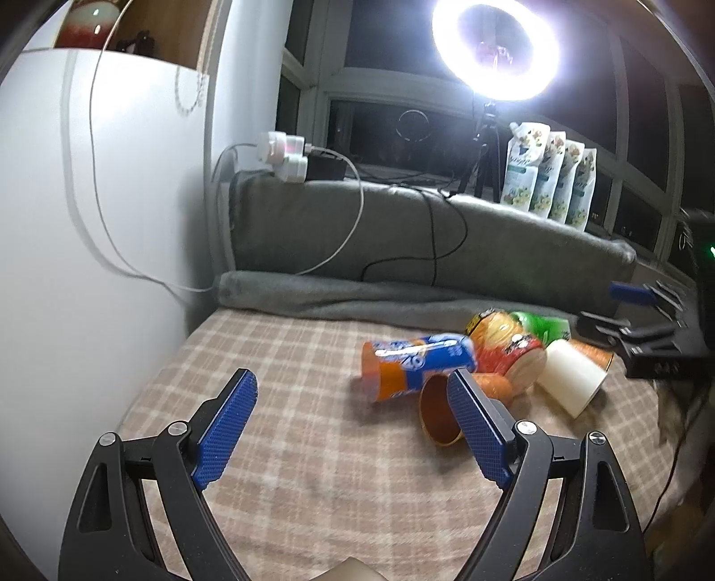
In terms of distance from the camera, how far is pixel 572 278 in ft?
1.281

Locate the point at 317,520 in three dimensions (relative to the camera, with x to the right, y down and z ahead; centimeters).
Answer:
(-2.7, 17.2, 16.0)

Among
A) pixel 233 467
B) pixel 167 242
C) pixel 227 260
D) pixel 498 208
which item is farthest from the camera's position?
pixel 227 260

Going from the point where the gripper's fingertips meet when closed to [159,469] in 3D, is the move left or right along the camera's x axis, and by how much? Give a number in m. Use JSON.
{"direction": "left", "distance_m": 0.052}

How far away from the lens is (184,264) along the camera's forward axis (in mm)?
377

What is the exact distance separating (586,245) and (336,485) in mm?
535

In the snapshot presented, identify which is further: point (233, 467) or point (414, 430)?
point (414, 430)

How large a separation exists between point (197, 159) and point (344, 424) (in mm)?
431

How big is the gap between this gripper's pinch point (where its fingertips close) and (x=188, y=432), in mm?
82

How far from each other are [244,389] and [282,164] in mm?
349

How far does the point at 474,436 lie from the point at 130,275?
371mm

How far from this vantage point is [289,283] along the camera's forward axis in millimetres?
402

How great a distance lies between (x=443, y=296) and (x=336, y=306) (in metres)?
0.169

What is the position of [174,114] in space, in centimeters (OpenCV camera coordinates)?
(-24.6, -25.3, 25.7)

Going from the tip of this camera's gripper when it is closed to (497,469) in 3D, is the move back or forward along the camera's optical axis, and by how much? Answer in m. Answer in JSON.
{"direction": "back", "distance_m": 0.069}

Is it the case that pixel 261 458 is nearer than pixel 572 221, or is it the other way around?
pixel 261 458

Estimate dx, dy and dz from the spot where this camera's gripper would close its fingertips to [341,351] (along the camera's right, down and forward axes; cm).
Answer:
(-1.4, 3.4, 21.9)

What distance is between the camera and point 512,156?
0.507 meters

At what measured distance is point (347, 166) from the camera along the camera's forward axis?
0.384 metres

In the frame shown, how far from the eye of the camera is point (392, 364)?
0.840 feet

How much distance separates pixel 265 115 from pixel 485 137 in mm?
488

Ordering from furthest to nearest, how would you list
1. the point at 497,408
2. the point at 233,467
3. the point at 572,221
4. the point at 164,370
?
the point at 572,221
the point at 164,370
the point at 233,467
the point at 497,408

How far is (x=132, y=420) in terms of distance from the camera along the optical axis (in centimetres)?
20.1

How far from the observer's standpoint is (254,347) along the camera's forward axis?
0.338 m

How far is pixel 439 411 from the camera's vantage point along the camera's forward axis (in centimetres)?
25.8

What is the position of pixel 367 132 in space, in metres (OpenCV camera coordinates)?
(0.061, -0.690, 1.001)
